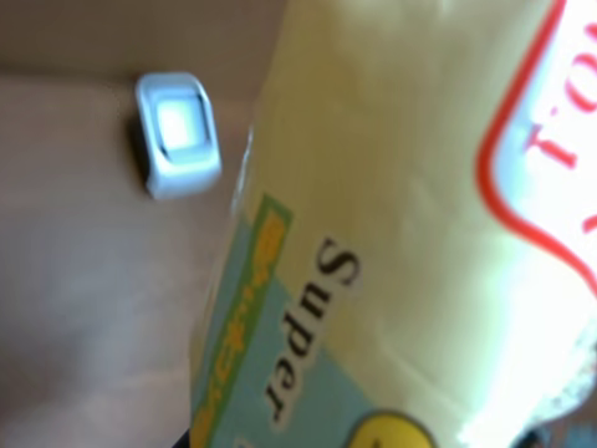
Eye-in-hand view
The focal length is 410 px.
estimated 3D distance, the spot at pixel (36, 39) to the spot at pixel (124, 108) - 12.8 centimeters
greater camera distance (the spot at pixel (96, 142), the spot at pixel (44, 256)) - The spot at pixel (96, 142)
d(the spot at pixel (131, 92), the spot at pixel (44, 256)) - 25.2 centimeters
